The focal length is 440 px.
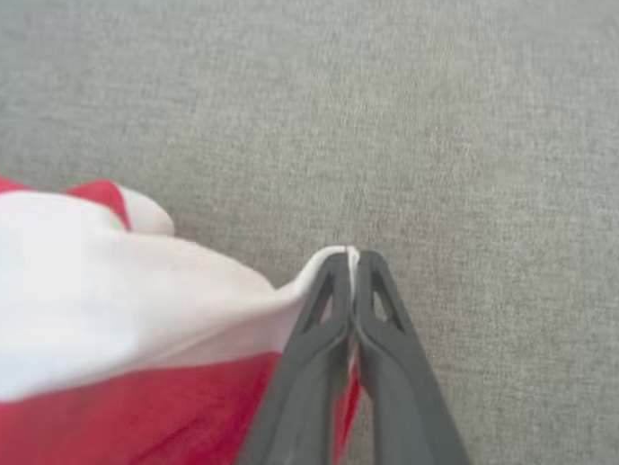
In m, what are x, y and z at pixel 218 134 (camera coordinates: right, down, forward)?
(-0.032, -0.035, 0.167)

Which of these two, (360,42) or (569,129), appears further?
(360,42)

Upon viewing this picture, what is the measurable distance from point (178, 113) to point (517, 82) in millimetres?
127

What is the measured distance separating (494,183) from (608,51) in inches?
3.08

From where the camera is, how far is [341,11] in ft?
0.608

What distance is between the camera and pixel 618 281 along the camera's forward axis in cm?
12.5

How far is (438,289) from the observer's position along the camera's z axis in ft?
0.435

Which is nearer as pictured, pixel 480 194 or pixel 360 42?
pixel 480 194

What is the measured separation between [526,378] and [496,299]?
24 mm

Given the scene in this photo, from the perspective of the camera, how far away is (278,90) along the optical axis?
17.1 cm

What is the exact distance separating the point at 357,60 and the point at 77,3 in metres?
0.130

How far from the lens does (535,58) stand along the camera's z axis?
0.162m

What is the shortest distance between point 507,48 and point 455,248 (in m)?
0.088

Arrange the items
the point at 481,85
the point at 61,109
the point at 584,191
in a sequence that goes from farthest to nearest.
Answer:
the point at 61,109 > the point at 481,85 > the point at 584,191

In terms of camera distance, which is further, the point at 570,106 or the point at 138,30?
the point at 138,30

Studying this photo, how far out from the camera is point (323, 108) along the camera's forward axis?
6.50 inches

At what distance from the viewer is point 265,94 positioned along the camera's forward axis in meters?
0.171

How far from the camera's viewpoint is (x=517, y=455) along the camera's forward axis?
4.44 inches

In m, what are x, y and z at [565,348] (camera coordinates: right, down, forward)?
(0.076, 0.034, 0.120)

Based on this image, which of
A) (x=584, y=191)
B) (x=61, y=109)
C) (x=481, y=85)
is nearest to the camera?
(x=584, y=191)

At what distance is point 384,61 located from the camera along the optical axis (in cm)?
17.0

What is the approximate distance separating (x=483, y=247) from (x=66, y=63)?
18.0 centimetres

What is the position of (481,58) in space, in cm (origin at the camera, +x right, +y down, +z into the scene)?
(6.6, -6.7, 16.5)
